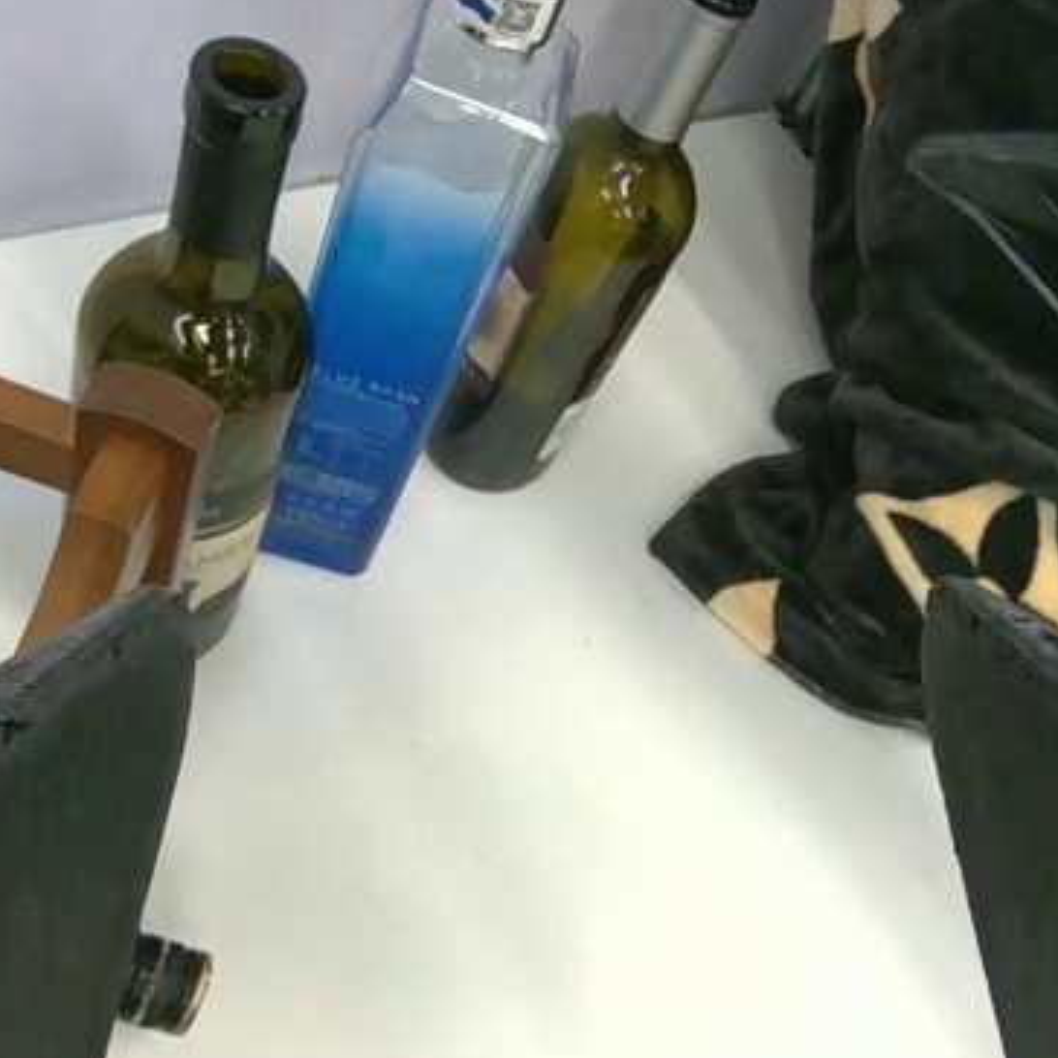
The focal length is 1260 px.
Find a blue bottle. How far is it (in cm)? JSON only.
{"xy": [451, 158], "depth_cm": 38.6}
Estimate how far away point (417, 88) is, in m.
0.37
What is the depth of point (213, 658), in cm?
53.6
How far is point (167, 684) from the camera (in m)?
0.14
